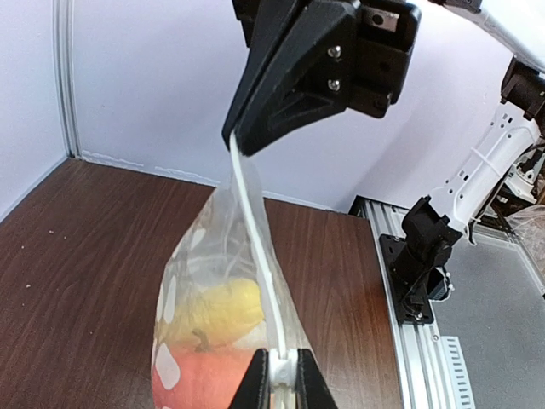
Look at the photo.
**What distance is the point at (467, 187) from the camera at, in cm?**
33.7 cm

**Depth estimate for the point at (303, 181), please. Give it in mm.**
619 mm

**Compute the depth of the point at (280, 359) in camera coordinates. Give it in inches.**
3.3 in

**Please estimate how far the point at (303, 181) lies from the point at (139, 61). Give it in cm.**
42.9 cm

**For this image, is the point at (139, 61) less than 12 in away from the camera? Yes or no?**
No

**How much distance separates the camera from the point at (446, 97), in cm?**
47.2 cm

